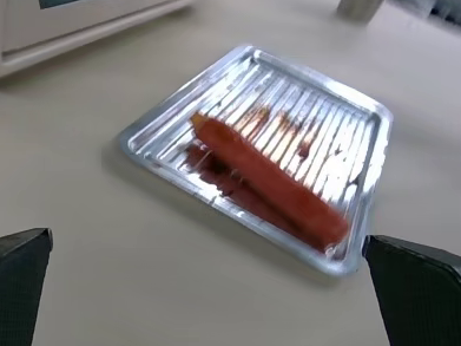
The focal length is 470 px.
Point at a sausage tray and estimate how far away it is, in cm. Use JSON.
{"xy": [314, 124], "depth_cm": 36.0}
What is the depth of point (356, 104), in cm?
39.7
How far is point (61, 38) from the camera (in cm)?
28.3
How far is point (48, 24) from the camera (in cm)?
26.4
